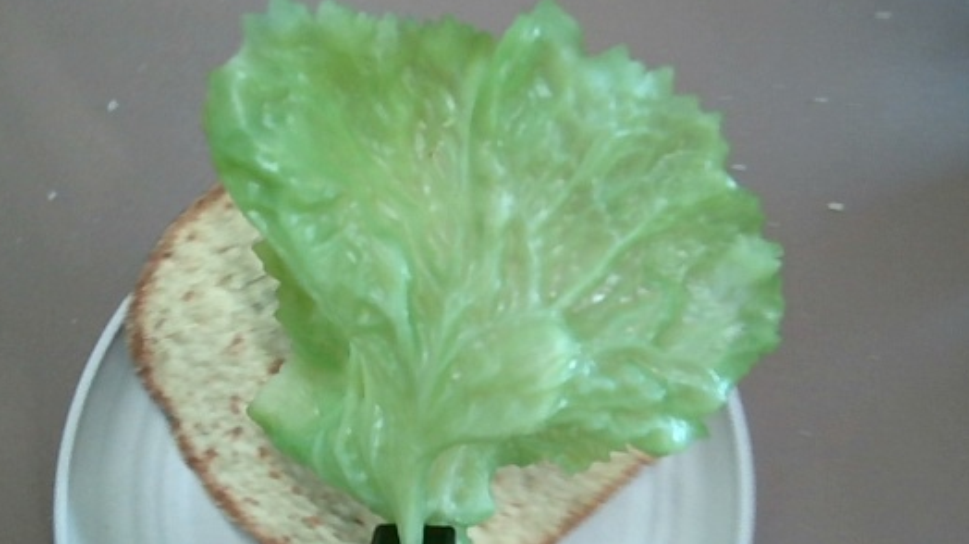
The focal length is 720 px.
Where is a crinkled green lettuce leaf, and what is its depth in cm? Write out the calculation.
Pixel: (516, 252)
Endpoints: (280, 282), (759, 209)
Span in the image = sqrt((759 - 280)^2 + (282 - 209)^2) = 485 px
True span: about 9.9 cm
Depth = focal length * true span / span in the image = 720 * 9.9 / 485 = 14.7 cm
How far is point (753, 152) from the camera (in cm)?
26.9
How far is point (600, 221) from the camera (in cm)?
14.0
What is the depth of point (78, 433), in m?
0.20
